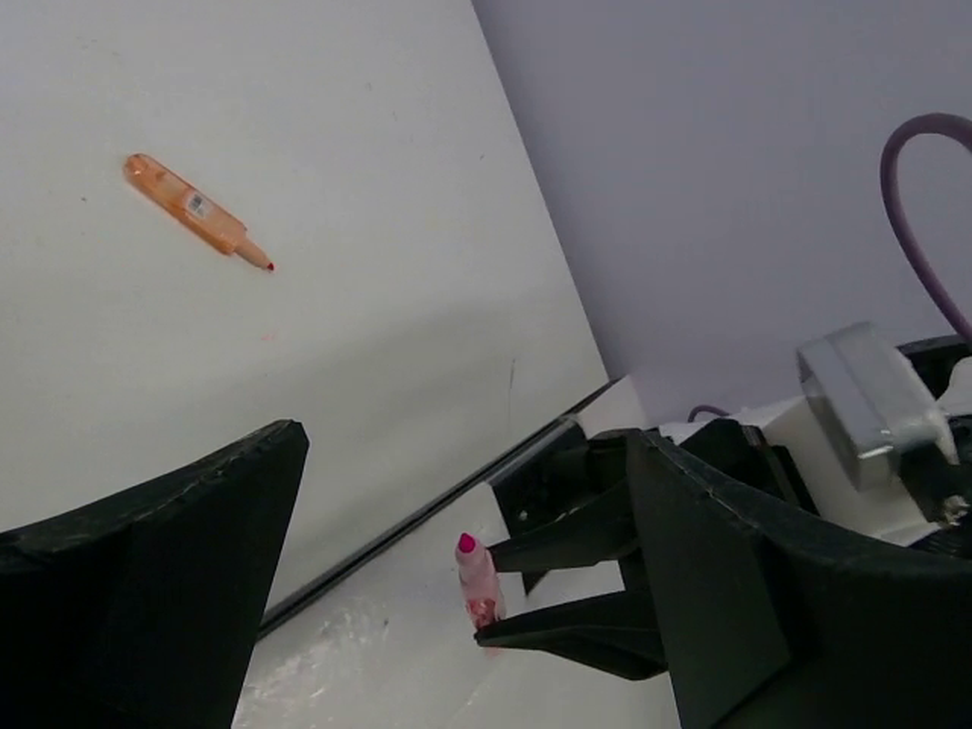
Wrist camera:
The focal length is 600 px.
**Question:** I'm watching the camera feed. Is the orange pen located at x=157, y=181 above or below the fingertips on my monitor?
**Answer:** above

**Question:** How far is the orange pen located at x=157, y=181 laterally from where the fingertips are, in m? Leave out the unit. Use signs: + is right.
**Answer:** -0.211

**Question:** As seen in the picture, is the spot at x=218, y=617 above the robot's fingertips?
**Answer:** no

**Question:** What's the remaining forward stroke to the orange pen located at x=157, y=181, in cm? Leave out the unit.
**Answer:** 25.7

